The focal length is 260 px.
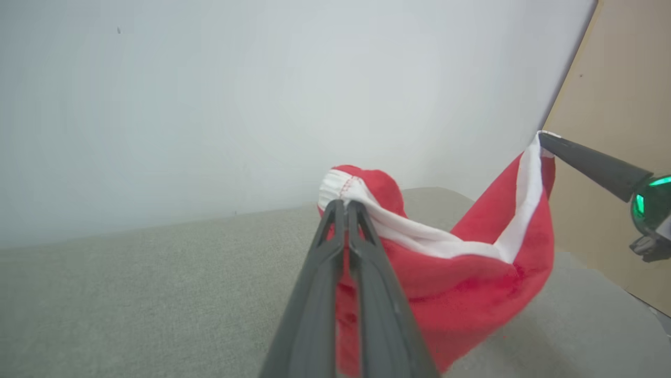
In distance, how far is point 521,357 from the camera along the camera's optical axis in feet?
0.860

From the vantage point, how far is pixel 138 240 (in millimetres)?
315

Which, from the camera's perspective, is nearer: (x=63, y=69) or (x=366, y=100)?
(x=63, y=69)

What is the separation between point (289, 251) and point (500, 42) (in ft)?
3.035

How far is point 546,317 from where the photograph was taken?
32.1 cm

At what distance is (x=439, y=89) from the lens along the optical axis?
0.727 metres

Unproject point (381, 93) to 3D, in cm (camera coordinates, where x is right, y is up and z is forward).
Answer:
(11.8, 27.0, 63.4)

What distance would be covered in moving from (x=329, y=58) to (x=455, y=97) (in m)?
0.460

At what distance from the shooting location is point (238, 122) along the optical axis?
49.3 centimetres

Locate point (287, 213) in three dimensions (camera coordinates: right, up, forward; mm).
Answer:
(-84, -23, 438)

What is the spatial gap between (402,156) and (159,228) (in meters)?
0.640

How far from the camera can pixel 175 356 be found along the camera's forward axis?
0.642 ft

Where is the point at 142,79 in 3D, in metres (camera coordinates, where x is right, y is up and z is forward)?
(-0.311, 0.194, 0.391)

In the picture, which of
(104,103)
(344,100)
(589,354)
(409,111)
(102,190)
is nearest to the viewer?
(589,354)

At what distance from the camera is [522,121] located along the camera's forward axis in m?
1.047

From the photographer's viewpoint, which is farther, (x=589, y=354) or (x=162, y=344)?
(x=589, y=354)

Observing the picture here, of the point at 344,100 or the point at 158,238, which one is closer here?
the point at 158,238

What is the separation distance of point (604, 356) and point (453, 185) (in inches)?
29.15

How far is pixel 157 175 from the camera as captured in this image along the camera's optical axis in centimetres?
45.9

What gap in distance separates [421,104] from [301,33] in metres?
0.393

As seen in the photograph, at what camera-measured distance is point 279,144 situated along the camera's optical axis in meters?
0.555

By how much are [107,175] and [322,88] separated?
1.437 ft

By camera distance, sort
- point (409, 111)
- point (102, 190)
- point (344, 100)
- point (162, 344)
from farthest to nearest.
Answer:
1. point (409, 111)
2. point (344, 100)
3. point (102, 190)
4. point (162, 344)
